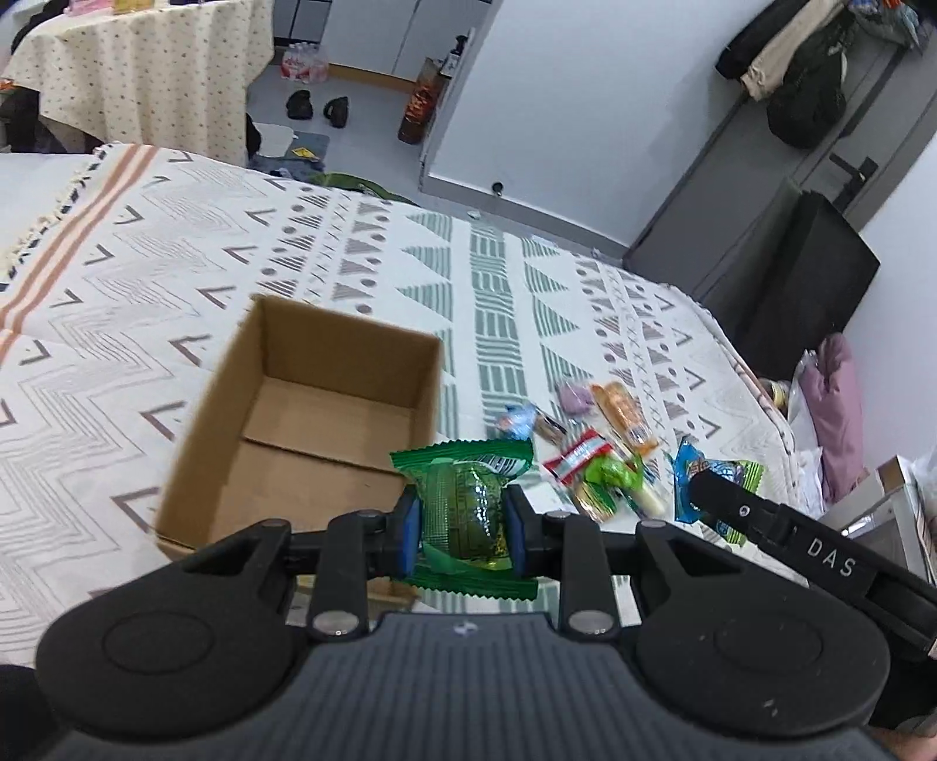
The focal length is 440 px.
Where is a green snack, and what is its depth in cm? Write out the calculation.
Position in the image: (460, 479)
Edges: (461, 441), (466, 593)
Apparent size = √((466 − 461)² + (593 − 441)²) = 152 px
Real size ≈ 4.9 cm
Distance = focal length × real size / apparent size = 440 × 4.9 / 152 = 14.2 cm
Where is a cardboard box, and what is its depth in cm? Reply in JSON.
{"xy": [314, 394], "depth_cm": 37.4}
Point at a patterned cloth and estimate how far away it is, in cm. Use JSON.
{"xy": [122, 305], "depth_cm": 36.0}
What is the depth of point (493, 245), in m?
0.637
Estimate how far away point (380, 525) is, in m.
0.103
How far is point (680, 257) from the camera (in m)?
1.428
